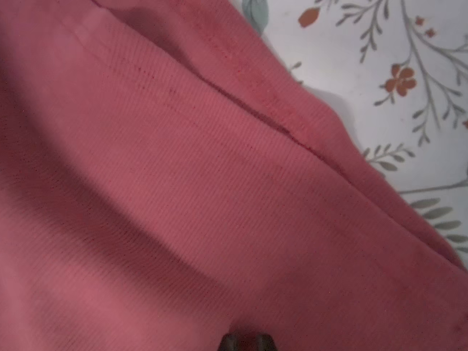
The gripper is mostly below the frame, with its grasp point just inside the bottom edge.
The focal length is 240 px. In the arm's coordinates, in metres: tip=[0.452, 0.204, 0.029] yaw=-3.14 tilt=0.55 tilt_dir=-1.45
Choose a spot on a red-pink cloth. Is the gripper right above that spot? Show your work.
Red-pink cloth: at (128, 188)
Going straight down, the gripper lands at: (245, 345)
Offset right in the image ≈ -0.048 m
Offset up in the image ≈ 0.059 m
Image right, in the arm's axes = (cos(yaw), sin(yaw)) = (cos(-3.14), sin(-3.14)) = (-1.000, -0.002)
Image up, in the arm's axes = (-sin(yaw), cos(yaw)) = (0.002, -1.000)
Move = offset right × image right + offset up × image up = -0.048 × (-1.000, -0.002) + 0.059 × (0.002, -1.000) = (0.048, -0.059) m
Goal = tip + move = (0.452, 0.204) + (0.048, -0.059) = (0.500, 0.145) m
Length of the move = √(0.048² + (-0.059)²) = 0.076 m
Lined up (within 0.02 m)? 0.076 ≥ 0.02, so no
